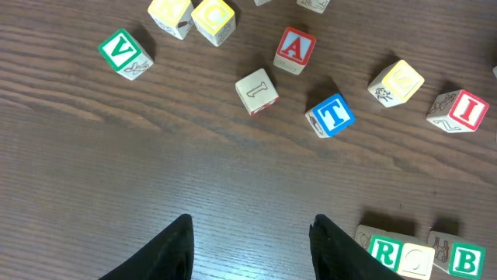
<question>Still short of the wooden cube seen at (256, 90) after the jaws advance 0.38m straight ahead? (Y/N)</question>
<answer>N.</answer>
<question>Still short of the block seen at (125, 54) after the jaws advance 0.2m straight ahead? (Y/N)</question>
<answer>N.</answer>
<question>Which way is the block seen at (125, 54) from the fingertips, left or right, and how far?</question>
<answer>0.11m left.</answer>
